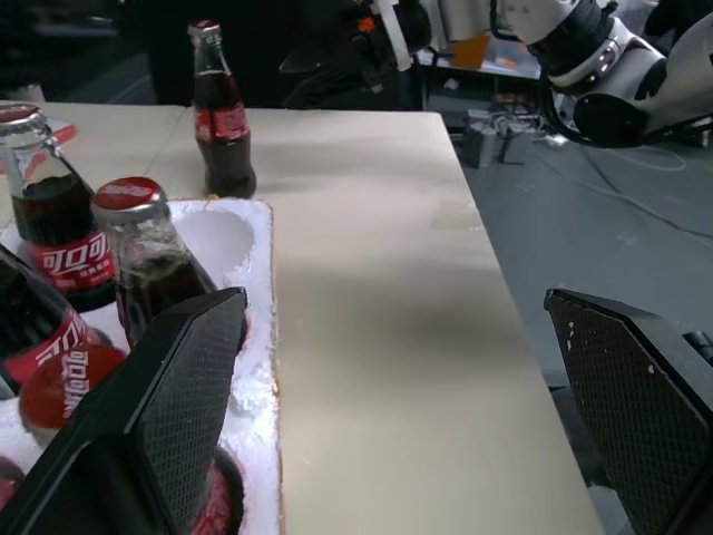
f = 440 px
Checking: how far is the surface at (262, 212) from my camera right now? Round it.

Roughly 0.30 meters.

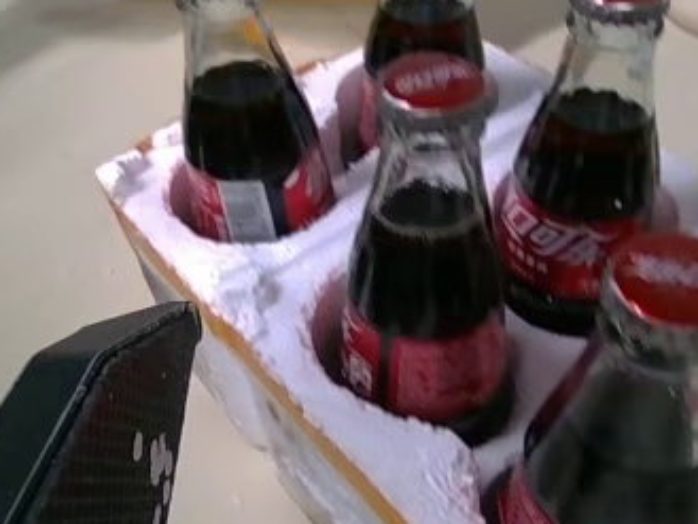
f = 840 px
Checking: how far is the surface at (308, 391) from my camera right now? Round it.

Roughly 0.24 meters.

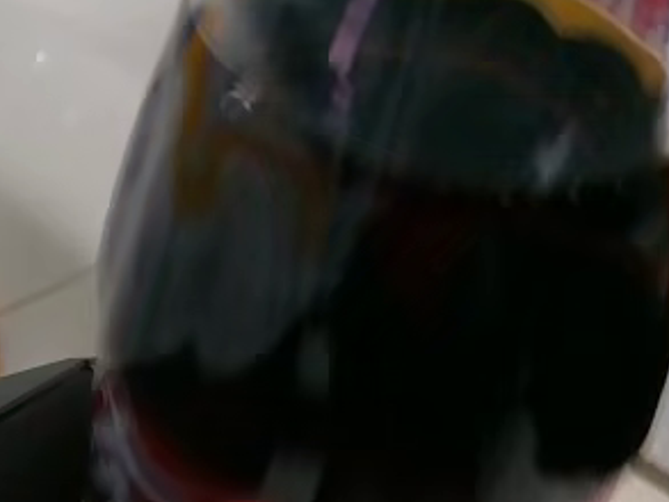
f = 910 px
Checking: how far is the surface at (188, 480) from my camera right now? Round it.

Roughly 0.08 meters.

